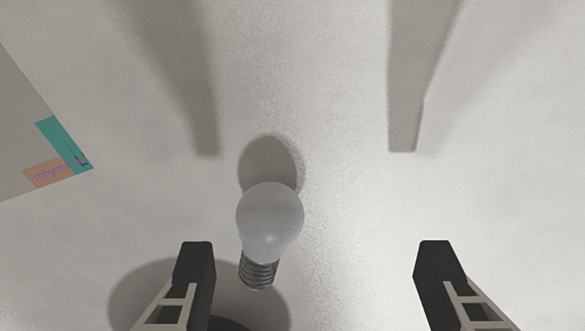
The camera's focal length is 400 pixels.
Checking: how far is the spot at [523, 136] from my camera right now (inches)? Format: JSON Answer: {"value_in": 6.2}
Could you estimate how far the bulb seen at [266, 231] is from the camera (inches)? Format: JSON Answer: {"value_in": 5.8}
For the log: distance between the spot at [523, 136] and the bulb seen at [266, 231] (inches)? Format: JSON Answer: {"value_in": 4.3}
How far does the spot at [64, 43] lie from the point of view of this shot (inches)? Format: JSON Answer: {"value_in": 5.4}
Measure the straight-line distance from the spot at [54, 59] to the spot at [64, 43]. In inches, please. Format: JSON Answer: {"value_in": 0.3}
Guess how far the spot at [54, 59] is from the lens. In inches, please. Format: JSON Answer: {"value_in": 5.5}
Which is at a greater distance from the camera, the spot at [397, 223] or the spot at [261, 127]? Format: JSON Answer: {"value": "spot at [397, 223]"}
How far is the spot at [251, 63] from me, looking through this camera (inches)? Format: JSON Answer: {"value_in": 5.6}
